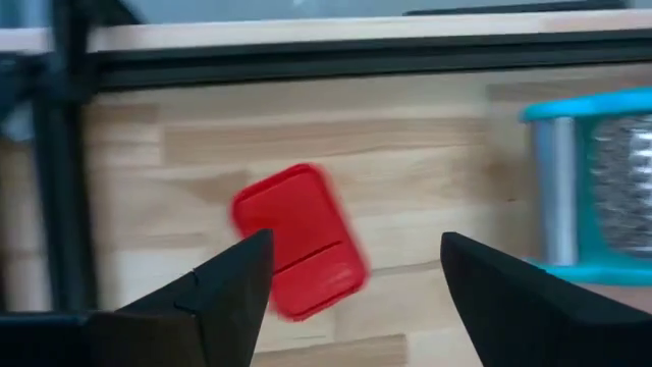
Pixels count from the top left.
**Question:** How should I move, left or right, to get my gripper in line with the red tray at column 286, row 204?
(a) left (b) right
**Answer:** a

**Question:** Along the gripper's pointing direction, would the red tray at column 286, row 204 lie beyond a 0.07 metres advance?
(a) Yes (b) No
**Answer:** b

